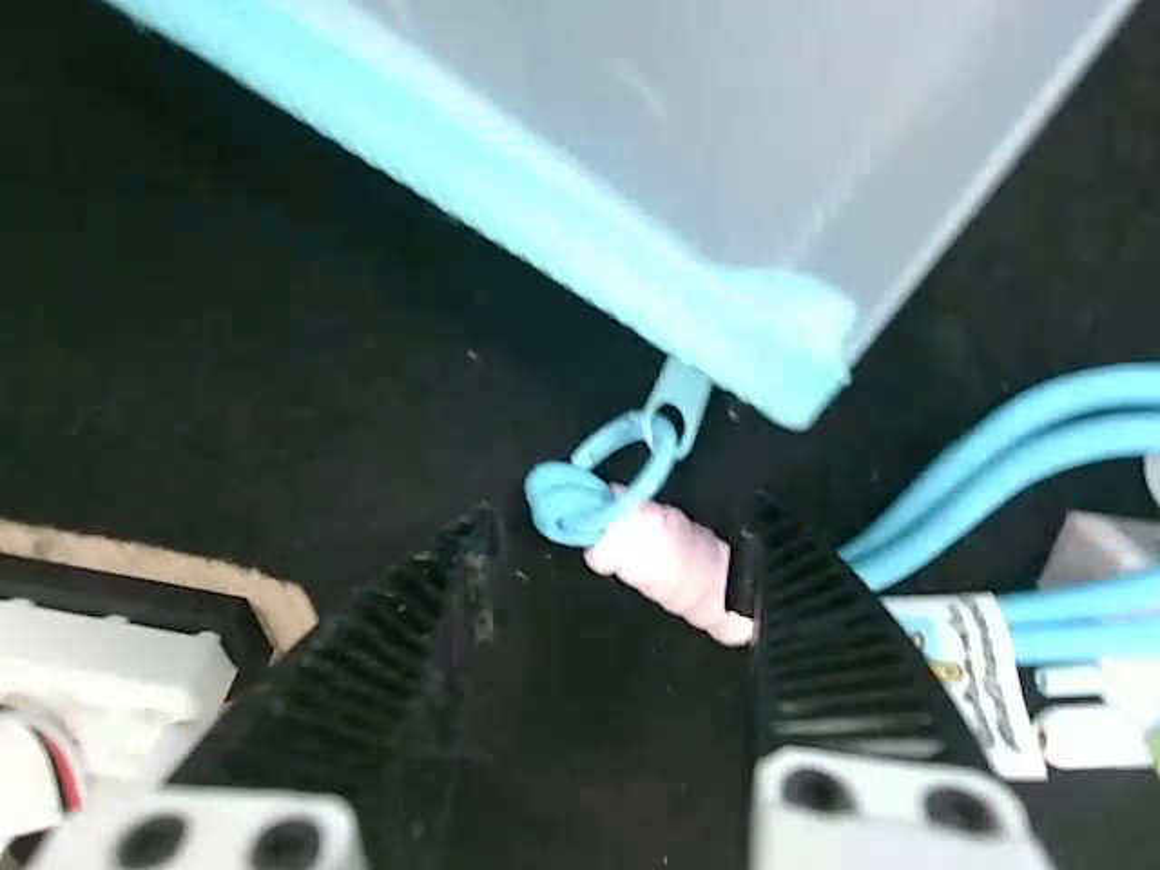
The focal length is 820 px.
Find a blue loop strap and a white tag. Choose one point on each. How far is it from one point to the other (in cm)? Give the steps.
Blue loop strap: pixel (573, 506), depth ≈ 13.5 cm
White tag: pixel (961, 633), depth ≈ 14.2 cm
Offset across the image ≈ 7.1 cm
Depth offset = 14.2 - 13.5 = 0.7 cm
Total distance = √(offset across the image² + depth offset²) = √(7.1² + 0.7²) = 7.1 cm
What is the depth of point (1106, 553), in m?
0.141
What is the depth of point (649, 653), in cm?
15.6
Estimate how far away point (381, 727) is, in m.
0.089
